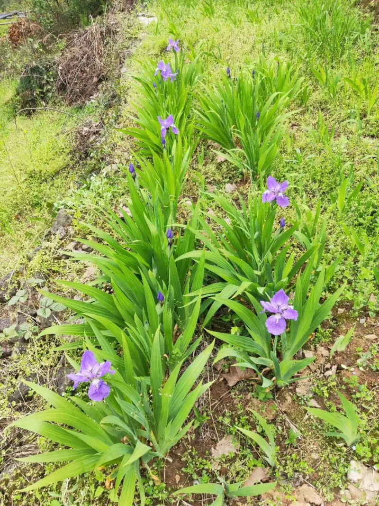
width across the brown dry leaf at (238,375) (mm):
43
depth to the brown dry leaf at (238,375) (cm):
89.7
